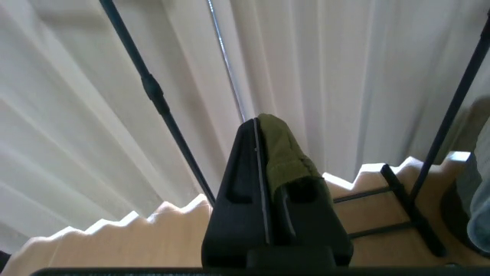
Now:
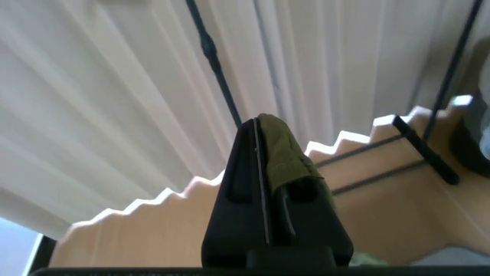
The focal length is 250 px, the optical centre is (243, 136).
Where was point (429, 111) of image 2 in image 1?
[422, 165]
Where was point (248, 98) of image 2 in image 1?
[220, 133]
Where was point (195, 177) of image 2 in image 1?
[165, 202]
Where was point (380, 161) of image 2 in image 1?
[361, 214]
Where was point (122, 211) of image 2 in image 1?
[85, 230]
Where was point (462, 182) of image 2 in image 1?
[449, 255]
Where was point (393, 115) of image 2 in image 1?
[382, 163]
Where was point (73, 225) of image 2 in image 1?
[31, 239]
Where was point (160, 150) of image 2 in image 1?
[124, 175]
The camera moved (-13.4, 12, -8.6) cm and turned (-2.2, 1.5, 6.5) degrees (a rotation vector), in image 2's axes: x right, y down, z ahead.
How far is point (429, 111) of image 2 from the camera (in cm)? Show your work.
In image 1: (422, 165)
Lens distortion: small
With the camera's turn undone = (422, 165) rotated by (2.2, -1.5, -6.5) degrees = (413, 135)
Disparity in y = 135 - 111 = 24 px
Pixels from centre = 135 - 136 = -1 px
Depth = (focal length * move down - pixels from centre * move ahead) / disparity = (250 * 12 - (-1) * (-8.6)) / 24 = (3000 - 8.6) / 24 = 2991.4 / 24 = 124.6 cm
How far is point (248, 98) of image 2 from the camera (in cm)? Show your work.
In image 1: (220, 133)
Lens distortion: small
With the camera's turn undone = (220, 133) rotated by (2.2, -1.5, -6.5) degrees = (213, 126)
Disparity in x = 213 - 248 = -35 px
Pixels from centre = 213 - 243 = -30 px
Depth = (focal length * move right - pixels from centre * move ahead) / disparity = (250 * (-13.4) - (-30) * (-8.6)) / (-35) = (-3350 - 258) / (-35) = -3608 / (-35) = 103.1 cm
